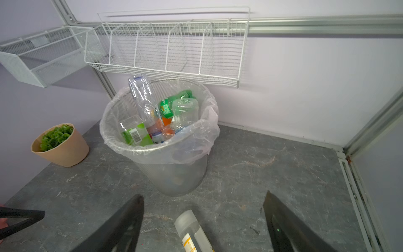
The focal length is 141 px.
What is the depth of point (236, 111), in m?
0.65
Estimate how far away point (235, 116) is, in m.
0.67
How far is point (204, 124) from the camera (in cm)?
28.6
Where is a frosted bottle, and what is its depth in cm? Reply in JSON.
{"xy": [191, 231], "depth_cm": 36.2}
